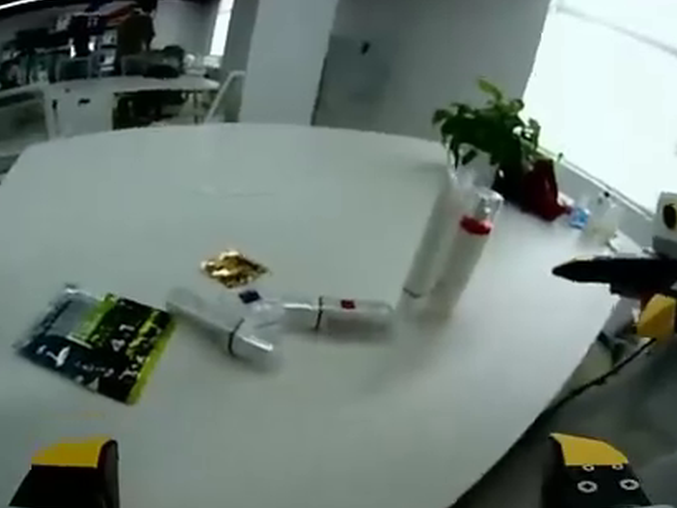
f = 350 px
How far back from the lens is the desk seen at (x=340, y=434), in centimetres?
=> 26.5
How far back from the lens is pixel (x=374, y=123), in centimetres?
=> 332.2
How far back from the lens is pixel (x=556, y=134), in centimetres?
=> 209.2
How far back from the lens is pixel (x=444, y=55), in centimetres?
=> 257.7
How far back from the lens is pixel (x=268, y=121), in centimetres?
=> 295.3
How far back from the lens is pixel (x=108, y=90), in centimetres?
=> 180.8
